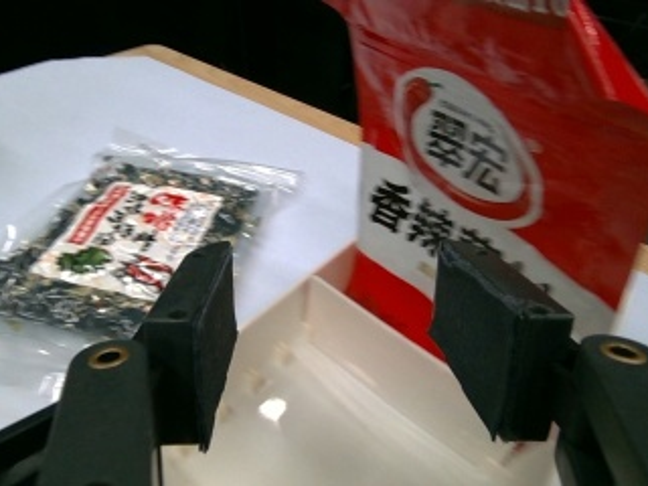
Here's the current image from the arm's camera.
nearer to lens (the spot at (511,337) / the spot at (296,361)): the spot at (511,337)
the spot at (268,104) depth: 570 mm
distance to the spot at (318,171) minus distance to the spot at (640,197): 314 mm
sensor-to-spot at (395,286) distance: 250 mm
depth reading for the spot at (592,355): 67 mm
